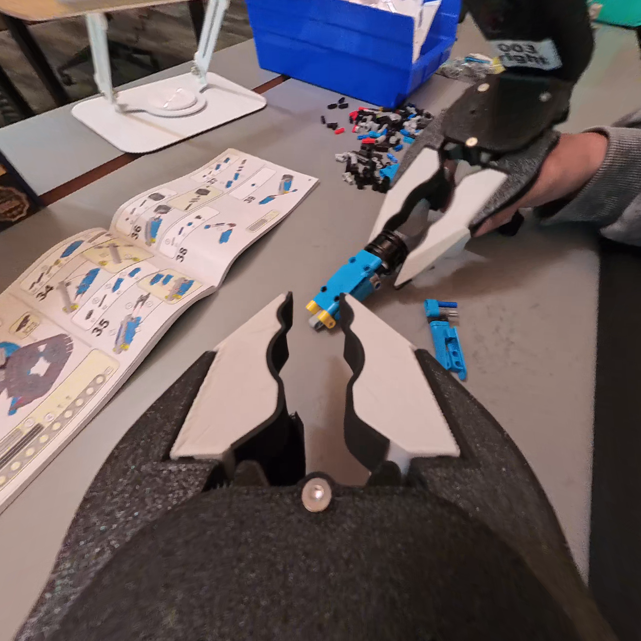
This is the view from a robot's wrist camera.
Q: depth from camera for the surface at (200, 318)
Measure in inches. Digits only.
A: 8.4
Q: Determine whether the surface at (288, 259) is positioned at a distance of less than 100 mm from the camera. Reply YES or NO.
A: NO
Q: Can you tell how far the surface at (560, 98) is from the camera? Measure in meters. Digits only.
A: 0.169
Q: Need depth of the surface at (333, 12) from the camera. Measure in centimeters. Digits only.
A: 36.9
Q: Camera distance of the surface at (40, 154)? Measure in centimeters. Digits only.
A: 30.9
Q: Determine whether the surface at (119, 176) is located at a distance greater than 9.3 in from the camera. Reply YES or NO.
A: YES
